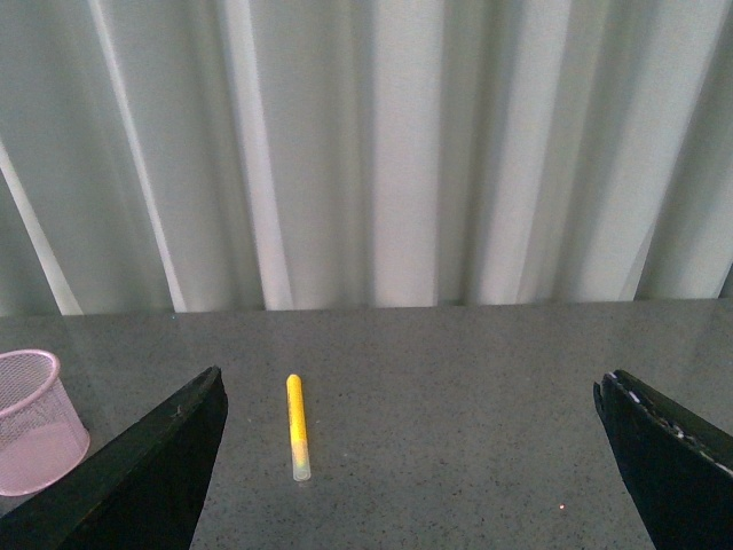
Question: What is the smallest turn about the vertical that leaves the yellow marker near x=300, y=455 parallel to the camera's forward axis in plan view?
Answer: 11°

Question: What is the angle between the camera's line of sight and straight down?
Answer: 63°

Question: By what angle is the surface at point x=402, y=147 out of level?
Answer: 86°

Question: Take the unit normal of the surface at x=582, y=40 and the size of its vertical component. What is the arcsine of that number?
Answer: 4°

